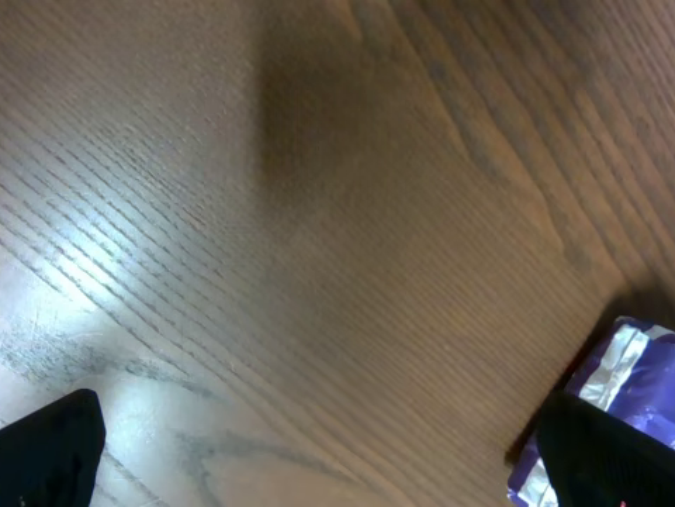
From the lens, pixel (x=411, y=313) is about 25.4 centimeters away.
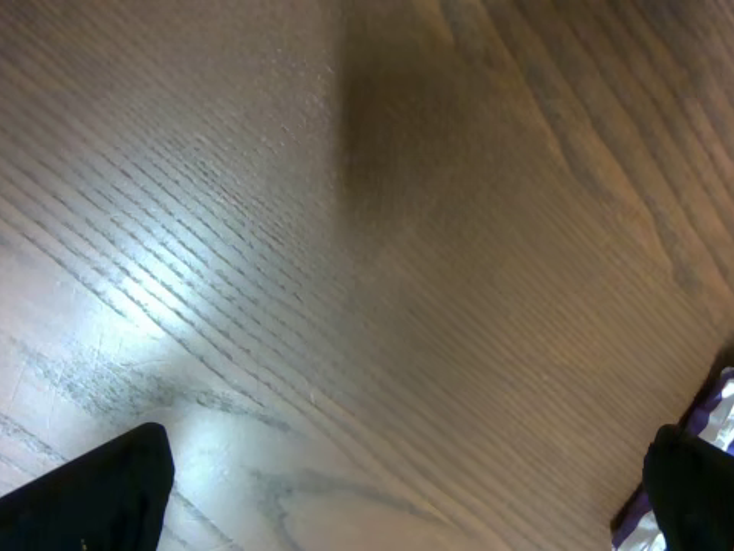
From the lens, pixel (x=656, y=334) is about 25.5 centimeters away.
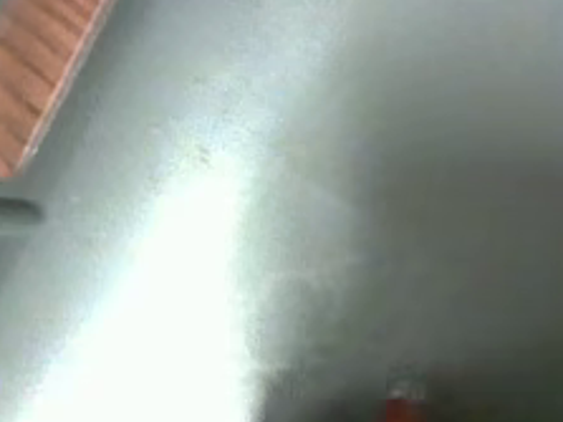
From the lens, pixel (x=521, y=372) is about 9.1 centimeters away.
